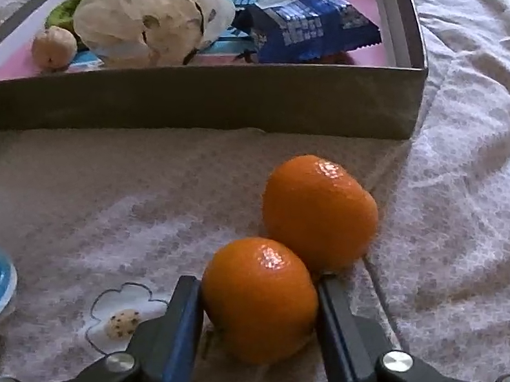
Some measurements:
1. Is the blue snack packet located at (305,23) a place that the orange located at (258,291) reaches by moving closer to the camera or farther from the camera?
farther
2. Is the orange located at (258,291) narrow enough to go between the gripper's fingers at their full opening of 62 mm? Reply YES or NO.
YES
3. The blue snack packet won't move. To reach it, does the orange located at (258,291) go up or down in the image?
up
